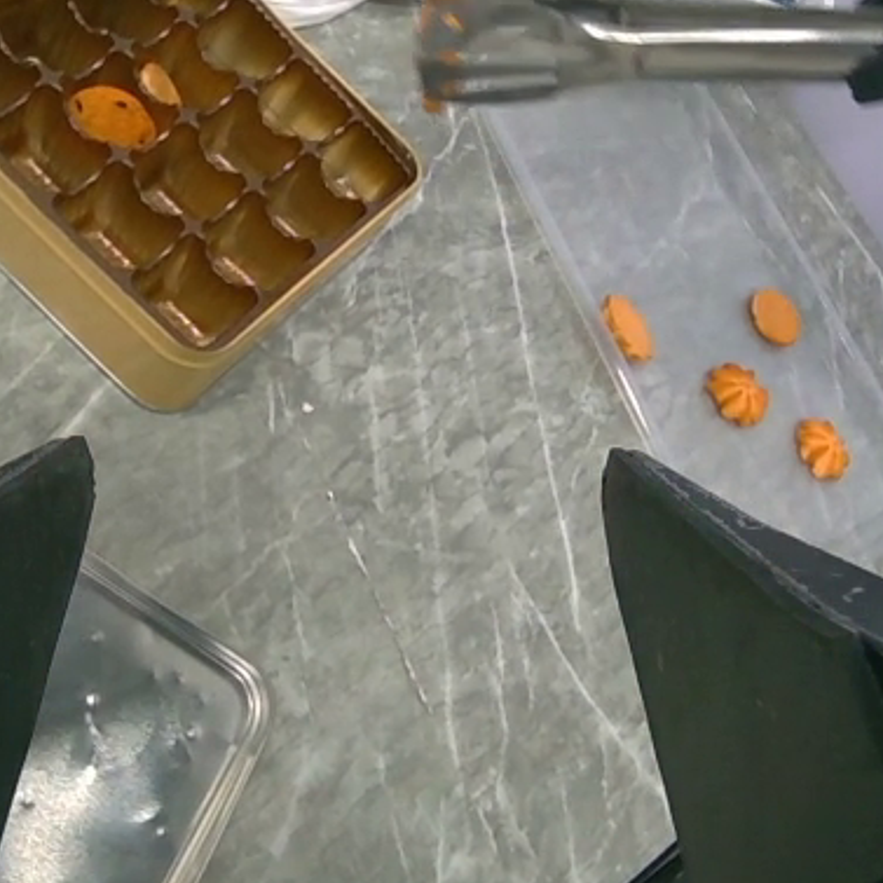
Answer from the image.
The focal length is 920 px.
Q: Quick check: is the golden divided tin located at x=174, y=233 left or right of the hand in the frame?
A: Left
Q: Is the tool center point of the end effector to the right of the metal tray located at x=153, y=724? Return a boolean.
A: True
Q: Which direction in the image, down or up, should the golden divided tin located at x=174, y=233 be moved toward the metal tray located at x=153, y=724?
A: Down
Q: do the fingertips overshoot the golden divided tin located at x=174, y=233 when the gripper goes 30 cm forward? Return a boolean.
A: True
